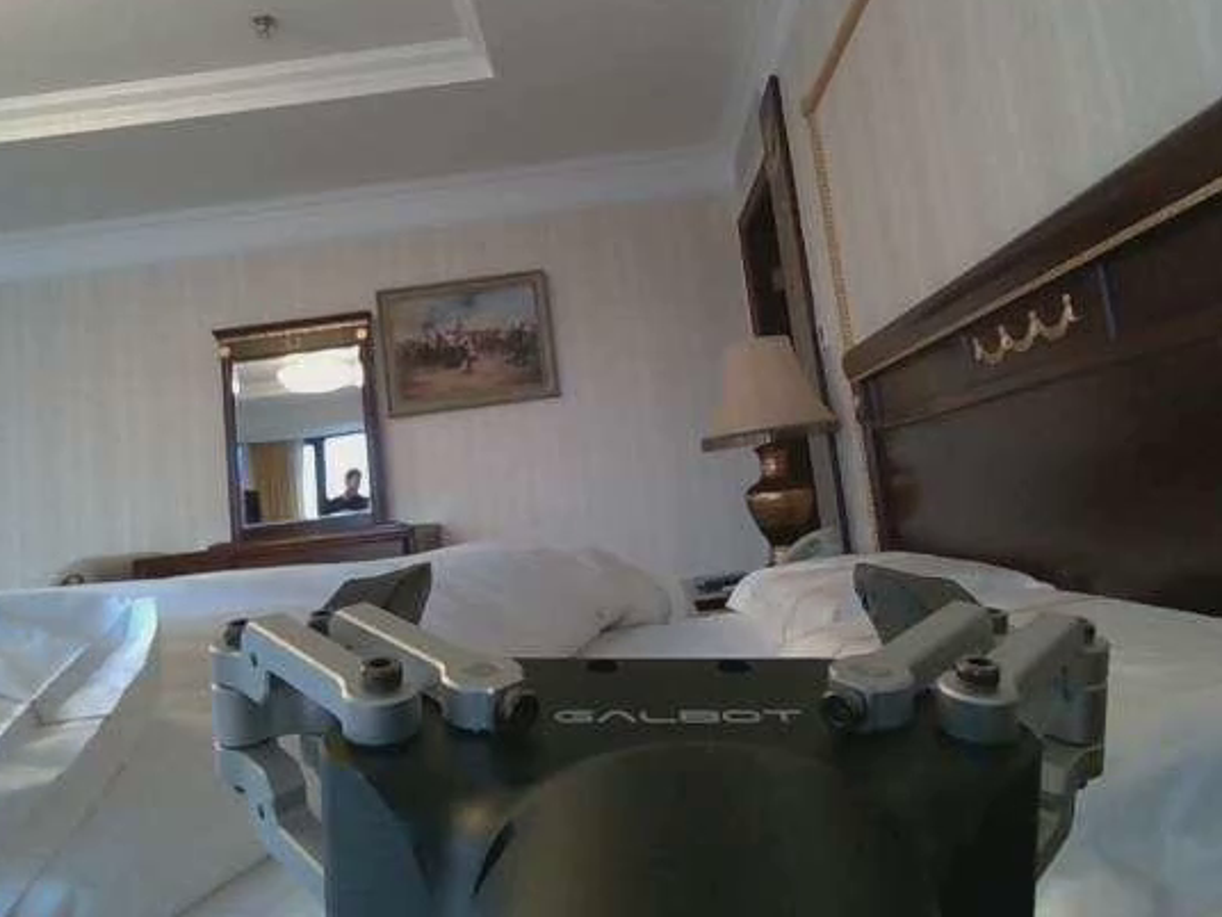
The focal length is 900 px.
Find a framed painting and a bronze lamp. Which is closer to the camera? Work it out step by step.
Framed painting: at (468, 341), depth ≈ 412.9 cm
Bronze lamp: at (774, 404), depth ≈ 264.9 cm
Comparison: 264.9 < 412.9
Closer: bronze lamp
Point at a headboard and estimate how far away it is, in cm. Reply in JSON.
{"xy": [1102, 416], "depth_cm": 118.7}
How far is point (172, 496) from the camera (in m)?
4.060
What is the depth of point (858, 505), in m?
2.625
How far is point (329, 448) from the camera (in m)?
4.060
